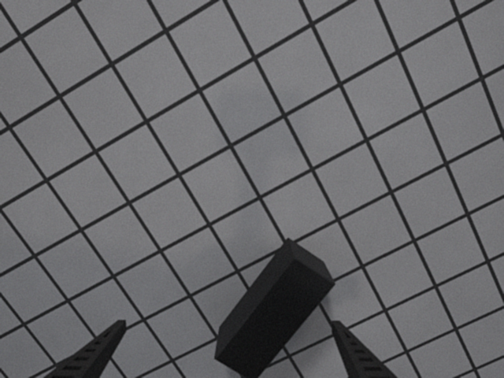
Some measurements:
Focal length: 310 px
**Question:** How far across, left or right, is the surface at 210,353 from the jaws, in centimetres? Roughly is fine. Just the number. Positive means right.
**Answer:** -2

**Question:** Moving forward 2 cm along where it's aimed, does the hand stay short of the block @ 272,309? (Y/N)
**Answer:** Y

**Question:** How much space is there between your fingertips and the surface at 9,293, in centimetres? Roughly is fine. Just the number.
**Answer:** 18

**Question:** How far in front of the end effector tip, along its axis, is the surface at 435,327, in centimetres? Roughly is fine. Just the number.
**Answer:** 7

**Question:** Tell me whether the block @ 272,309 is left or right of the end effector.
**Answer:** right

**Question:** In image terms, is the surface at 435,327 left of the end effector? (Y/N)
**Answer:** N

